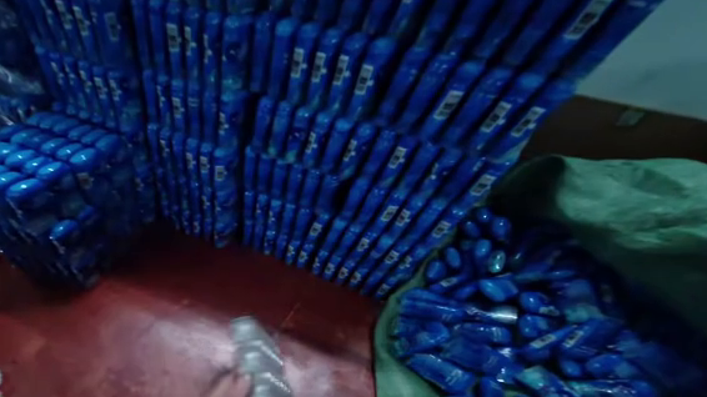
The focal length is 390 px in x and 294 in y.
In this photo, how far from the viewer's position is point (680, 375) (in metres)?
0.454

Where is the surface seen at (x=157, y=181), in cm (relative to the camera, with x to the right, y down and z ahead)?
(-25.5, -3.8, 50.4)

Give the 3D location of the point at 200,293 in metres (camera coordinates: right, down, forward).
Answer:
(-0.196, 0.157, 0.475)

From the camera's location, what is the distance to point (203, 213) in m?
0.516

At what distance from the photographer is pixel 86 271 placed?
0.418 m

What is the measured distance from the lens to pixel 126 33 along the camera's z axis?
0.383m

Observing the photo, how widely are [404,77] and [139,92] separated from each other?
0.874 feet

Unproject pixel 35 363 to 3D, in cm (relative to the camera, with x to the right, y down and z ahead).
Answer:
(-35.2, 23.4, 32.8)

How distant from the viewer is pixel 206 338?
417mm

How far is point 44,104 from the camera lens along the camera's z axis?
1.434ft

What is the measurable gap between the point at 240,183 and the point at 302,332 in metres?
0.258

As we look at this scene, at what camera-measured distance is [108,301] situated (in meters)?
0.426

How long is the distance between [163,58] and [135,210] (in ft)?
0.828

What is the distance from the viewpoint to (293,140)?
16.30 inches

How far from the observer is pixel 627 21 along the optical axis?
0.302 m
